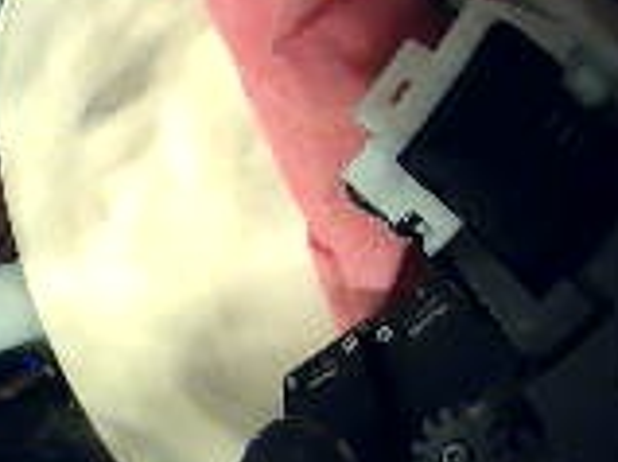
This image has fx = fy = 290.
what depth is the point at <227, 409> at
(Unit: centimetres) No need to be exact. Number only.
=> 16
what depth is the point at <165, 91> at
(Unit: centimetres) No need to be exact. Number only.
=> 13
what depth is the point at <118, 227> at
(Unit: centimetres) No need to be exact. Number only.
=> 16
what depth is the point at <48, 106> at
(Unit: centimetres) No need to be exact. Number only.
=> 16
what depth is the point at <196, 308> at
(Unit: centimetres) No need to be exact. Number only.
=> 15
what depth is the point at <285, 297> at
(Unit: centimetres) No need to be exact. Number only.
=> 13
